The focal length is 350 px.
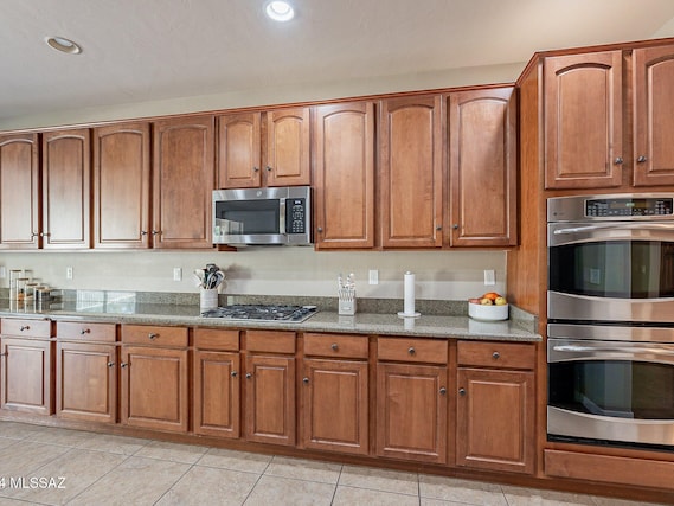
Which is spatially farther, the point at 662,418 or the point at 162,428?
the point at 162,428

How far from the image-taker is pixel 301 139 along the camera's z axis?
2.47m

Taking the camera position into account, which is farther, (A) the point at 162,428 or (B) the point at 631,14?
(A) the point at 162,428

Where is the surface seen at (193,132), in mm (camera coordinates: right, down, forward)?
(-1080, -912, 2662)

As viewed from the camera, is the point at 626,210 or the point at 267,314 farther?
the point at 267,314

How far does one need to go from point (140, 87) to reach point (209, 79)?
0.60 meters

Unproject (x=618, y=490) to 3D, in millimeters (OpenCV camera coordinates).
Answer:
(1526, 1281, 1877)

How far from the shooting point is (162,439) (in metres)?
2.50

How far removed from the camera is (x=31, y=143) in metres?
2.96

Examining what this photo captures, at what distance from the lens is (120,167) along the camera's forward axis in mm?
2784

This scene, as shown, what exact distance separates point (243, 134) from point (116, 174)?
1104mm

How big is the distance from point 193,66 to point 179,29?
0.44 meters

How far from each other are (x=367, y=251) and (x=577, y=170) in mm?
1363

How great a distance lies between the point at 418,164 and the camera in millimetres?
2296

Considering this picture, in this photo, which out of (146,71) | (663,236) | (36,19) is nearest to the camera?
(663,236)

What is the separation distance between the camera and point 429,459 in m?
2.03

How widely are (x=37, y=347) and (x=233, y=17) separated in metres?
2.69

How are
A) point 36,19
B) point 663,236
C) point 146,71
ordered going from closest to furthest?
point 663,236 → point 36,19 → point 146,71

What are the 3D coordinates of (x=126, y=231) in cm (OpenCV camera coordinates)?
(-166, -17, 278)

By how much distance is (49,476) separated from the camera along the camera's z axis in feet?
6.95

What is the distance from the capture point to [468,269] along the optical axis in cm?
257

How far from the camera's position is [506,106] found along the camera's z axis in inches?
85.5

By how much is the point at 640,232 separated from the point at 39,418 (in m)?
4.14
